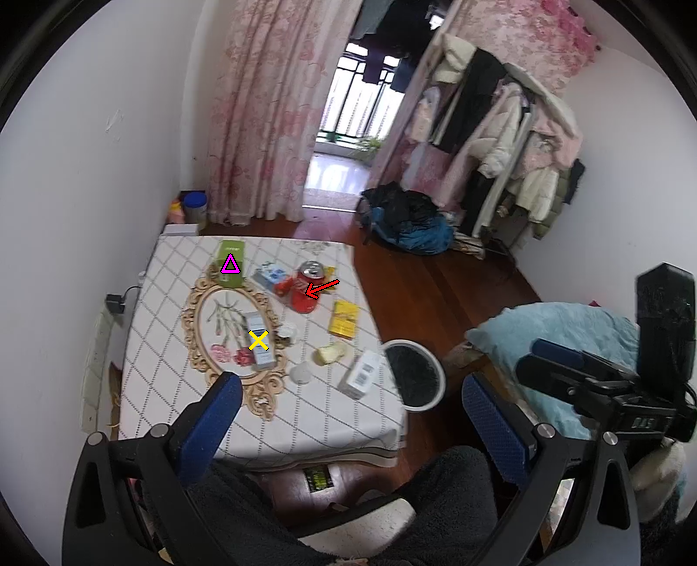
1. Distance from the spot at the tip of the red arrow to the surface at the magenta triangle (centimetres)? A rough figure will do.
18
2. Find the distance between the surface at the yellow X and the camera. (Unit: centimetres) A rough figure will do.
48
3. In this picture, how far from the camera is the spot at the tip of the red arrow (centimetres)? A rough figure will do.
55
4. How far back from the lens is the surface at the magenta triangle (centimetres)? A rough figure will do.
52
